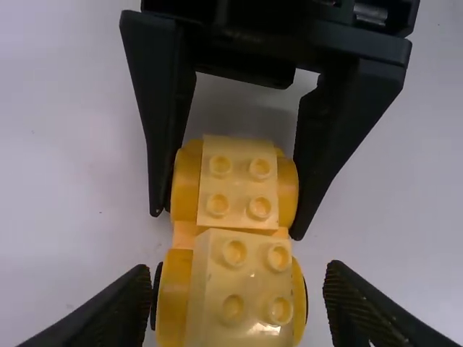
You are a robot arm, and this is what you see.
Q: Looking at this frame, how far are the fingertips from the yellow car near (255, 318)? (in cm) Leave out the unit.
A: 1.3
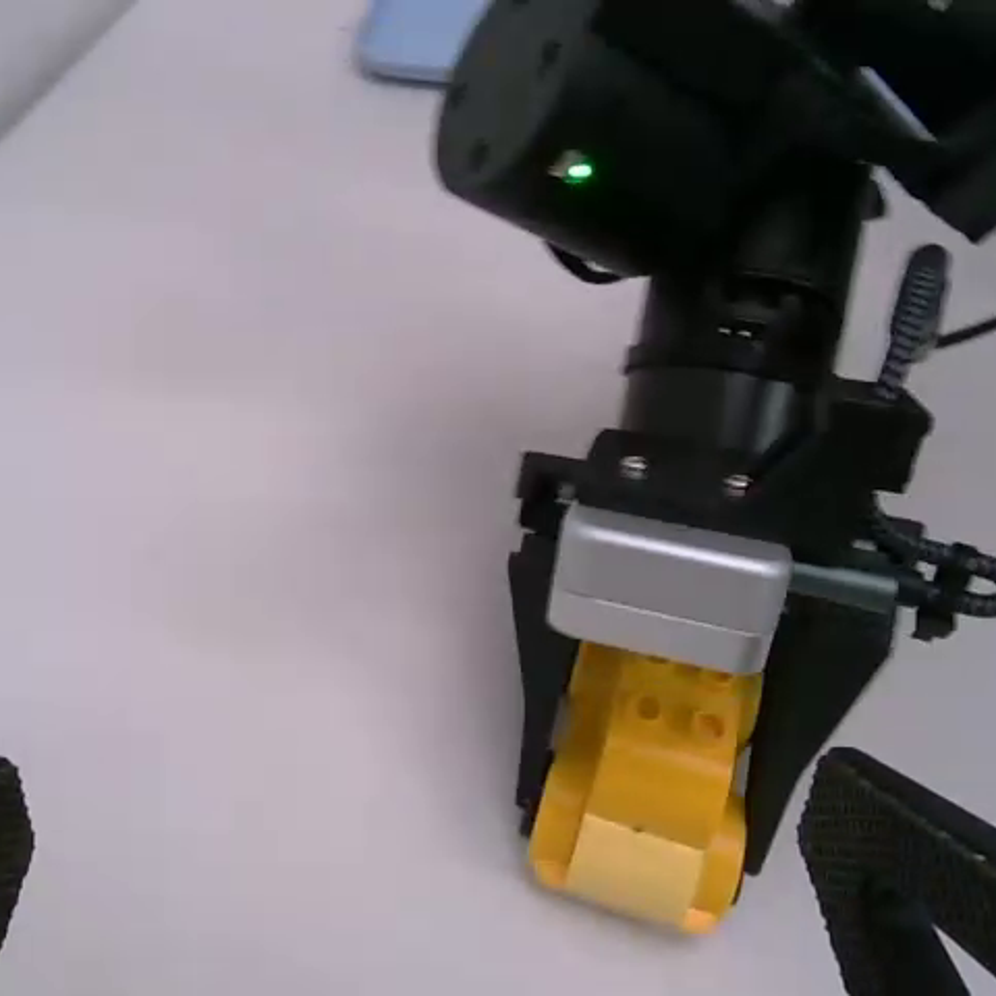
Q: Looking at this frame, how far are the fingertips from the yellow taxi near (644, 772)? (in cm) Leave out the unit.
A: 14.0
